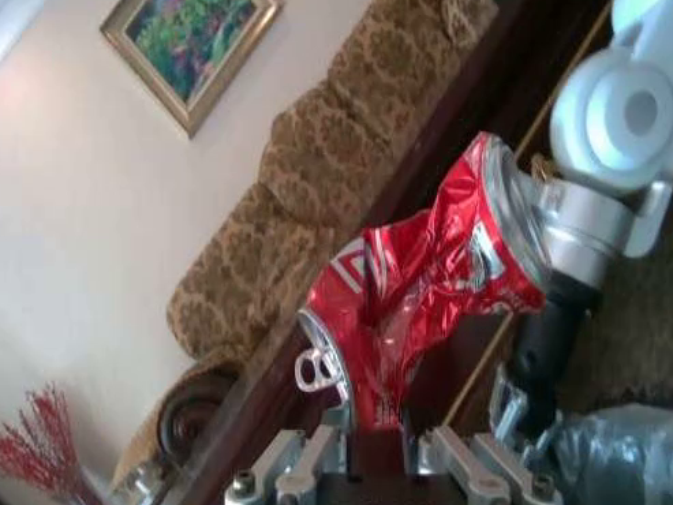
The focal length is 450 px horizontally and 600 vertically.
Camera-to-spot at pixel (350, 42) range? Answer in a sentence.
The spot at pixel (350, 42) sits about 2.27 metres away.
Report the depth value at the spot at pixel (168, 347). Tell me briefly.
Close to 2.44 metres.
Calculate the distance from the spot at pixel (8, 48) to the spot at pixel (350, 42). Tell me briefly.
1.78 metres or so.
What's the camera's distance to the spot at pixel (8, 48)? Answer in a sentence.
It's roughly 2.41 metres from the lens.
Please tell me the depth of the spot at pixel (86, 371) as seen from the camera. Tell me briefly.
Looks like 2.43 metres.
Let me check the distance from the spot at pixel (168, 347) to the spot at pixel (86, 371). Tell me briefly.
0.44 metres or so.
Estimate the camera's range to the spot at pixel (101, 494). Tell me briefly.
2.42 metres, roughly.
